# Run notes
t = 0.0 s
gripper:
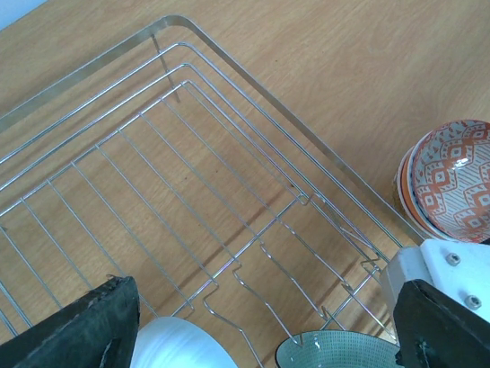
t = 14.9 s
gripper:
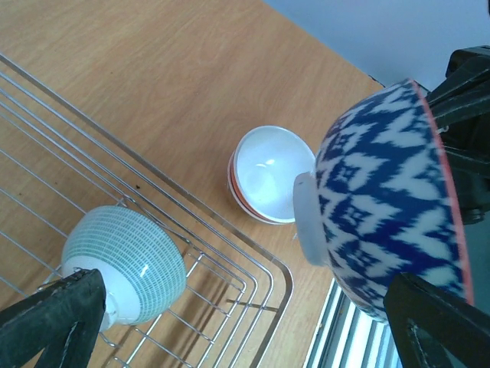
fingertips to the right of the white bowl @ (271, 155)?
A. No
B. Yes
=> A
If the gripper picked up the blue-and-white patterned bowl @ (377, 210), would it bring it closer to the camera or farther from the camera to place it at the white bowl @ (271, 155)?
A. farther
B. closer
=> A
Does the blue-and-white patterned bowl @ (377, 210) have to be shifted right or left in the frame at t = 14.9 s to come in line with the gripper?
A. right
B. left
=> B
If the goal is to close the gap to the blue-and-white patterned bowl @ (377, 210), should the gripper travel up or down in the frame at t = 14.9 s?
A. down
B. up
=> B
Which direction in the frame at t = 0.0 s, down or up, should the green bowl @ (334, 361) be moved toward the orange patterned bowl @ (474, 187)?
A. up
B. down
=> A
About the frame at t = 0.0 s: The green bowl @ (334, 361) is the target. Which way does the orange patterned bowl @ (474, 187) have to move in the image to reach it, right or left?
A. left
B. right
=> A
